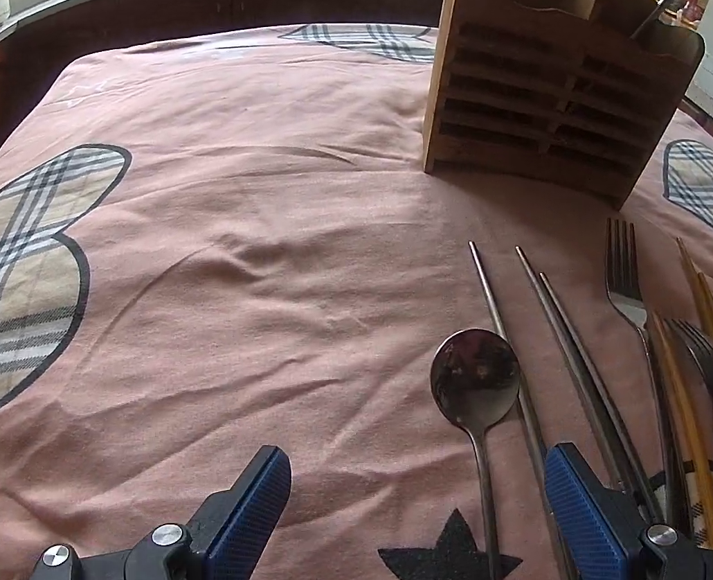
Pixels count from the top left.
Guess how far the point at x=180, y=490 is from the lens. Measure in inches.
Its depth is about 4.7 in.
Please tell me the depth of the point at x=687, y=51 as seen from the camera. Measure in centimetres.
It's 16.3 cm away.
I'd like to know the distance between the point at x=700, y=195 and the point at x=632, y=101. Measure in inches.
I get 6.9 in.
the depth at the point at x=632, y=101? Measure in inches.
It's 7.6 in away.
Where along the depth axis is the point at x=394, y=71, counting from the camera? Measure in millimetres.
The camera is 357 mm from the point at x=394, y=71.
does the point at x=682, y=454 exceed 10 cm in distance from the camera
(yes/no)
yes
